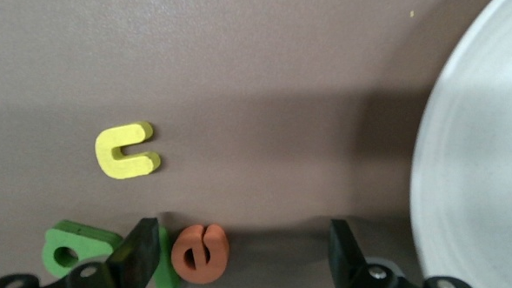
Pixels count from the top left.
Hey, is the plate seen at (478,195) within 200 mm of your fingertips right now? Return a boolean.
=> True
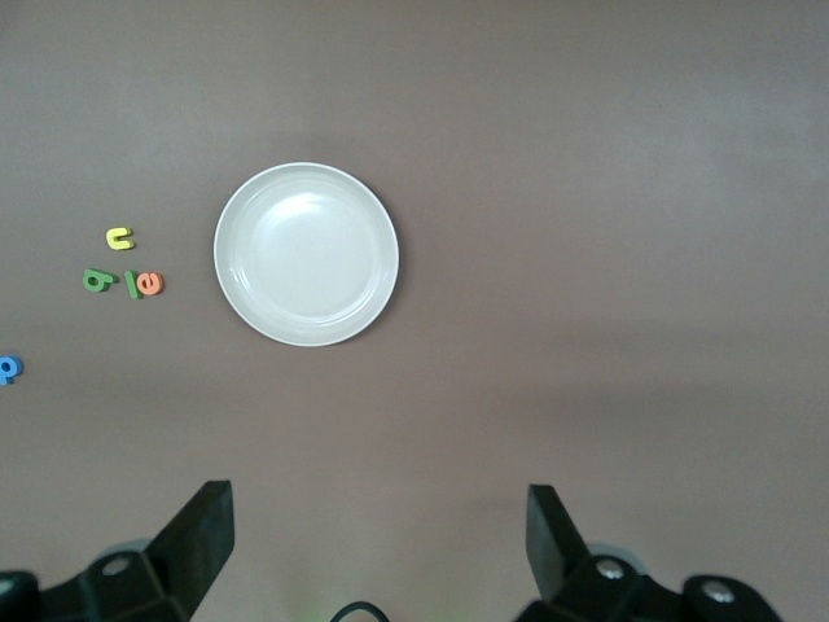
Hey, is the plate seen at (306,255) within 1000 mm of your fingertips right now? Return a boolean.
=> True
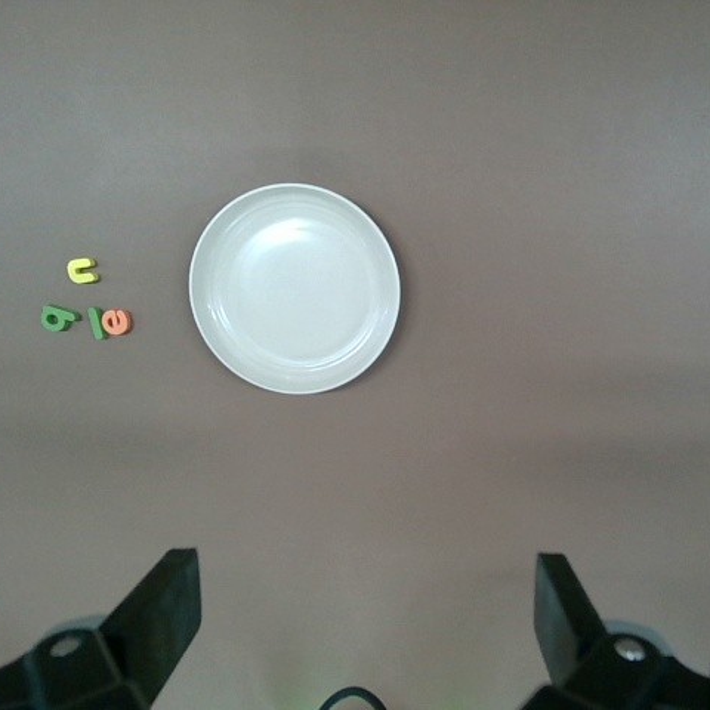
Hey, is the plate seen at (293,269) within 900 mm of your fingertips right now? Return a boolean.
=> True
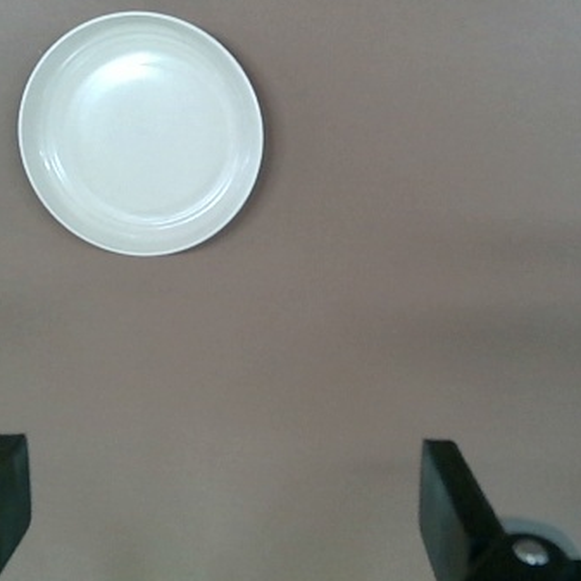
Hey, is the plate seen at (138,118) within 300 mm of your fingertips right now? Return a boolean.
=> False
